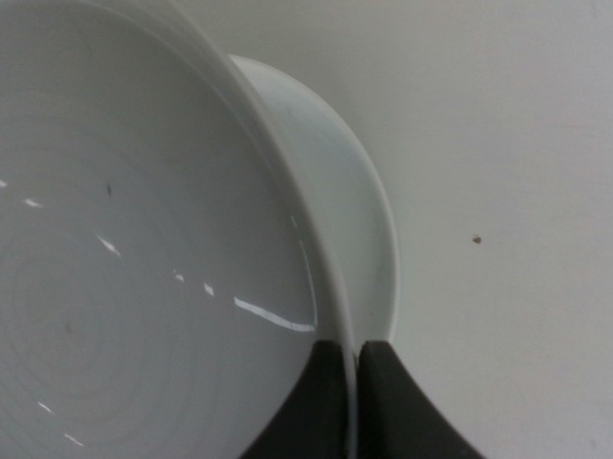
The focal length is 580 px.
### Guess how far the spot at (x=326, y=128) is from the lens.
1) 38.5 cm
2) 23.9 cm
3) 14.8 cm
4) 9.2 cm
2

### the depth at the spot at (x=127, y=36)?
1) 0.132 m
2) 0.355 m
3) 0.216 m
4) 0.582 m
1

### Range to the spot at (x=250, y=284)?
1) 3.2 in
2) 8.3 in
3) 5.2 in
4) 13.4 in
3

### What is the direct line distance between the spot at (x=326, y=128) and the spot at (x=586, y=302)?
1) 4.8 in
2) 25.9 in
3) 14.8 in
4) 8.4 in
1

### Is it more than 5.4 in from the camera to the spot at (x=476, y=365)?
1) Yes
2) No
1

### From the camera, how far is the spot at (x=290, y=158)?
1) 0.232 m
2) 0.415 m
1

